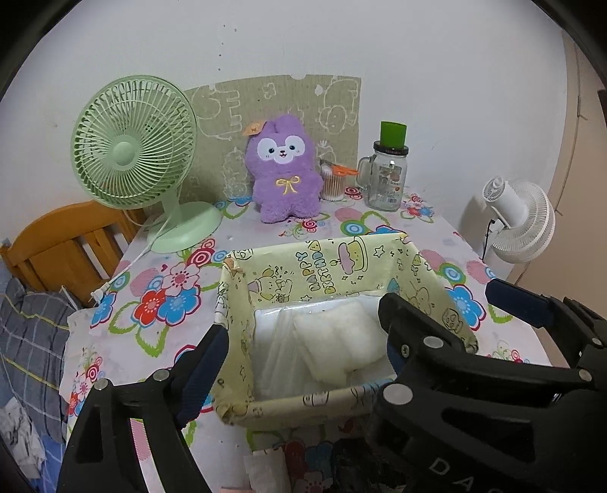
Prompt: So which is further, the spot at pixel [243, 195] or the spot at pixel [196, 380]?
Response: spot at pixel [243, 195]

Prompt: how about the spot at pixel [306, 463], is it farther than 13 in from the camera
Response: no

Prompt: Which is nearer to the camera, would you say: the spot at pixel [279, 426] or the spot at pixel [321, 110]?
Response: spot at pixel [279, 426]

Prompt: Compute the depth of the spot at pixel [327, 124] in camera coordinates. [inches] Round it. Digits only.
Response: 18

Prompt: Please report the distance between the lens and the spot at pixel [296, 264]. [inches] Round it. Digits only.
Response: 9

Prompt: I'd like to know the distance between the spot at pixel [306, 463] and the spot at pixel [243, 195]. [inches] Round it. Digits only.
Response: 21

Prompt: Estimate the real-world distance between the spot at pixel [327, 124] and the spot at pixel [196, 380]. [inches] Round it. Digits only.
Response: 21

